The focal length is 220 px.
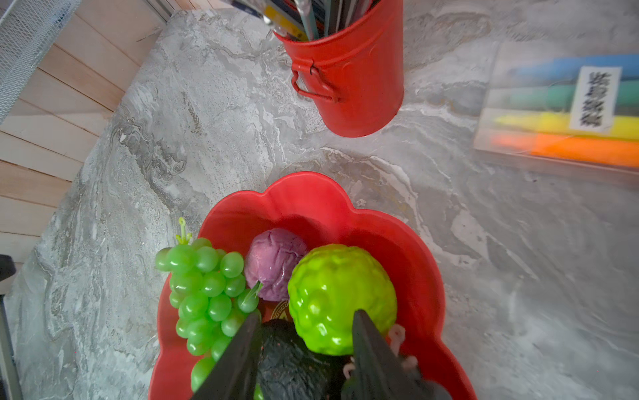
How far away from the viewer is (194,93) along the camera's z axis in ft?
1.290

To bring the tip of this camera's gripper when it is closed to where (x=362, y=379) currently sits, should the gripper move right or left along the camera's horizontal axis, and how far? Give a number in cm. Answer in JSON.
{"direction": "right", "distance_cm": 2.3}

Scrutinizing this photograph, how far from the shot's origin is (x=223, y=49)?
39.8 cm

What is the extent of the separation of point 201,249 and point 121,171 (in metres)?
0.370

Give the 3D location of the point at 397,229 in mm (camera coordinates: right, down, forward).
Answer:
(64, 21, 152)

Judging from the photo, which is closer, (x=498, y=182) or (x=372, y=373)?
(x=372, y=373)

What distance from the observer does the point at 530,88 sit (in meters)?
0.173

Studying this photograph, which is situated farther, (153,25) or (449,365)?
(153,25)

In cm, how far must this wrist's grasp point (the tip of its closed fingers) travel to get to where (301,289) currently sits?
5.2

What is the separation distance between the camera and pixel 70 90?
1.616 feet

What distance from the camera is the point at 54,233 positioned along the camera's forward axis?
0.459 metres

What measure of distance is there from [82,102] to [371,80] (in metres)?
0.666

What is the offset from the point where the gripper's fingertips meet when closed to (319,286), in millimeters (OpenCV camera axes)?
(11, 3, 46)

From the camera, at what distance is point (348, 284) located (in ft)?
0.449

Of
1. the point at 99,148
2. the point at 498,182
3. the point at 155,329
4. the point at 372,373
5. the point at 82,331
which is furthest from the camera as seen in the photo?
the point at 99,148

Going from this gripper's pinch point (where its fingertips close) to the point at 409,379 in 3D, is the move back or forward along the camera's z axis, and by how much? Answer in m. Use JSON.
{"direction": "back", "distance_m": 0.033}

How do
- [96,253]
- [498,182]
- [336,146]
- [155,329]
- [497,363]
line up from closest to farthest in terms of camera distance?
[497,363]
[498,182]
[336,146]
[155,329]
[96,253]

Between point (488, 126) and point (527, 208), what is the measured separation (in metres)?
0.065

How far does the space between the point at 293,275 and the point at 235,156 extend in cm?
20.0

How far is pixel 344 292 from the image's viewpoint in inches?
5.30

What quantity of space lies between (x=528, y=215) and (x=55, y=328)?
2.078 ft

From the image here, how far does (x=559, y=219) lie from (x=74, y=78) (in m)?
0.805

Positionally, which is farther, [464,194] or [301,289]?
[464,194]

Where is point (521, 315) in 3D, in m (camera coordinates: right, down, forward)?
(0.149, 0.076, 0.152)

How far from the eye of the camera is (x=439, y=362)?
0.415ft

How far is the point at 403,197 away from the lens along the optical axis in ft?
0.667

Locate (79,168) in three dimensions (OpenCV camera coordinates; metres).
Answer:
(-0.549, -0.063, 0.547)
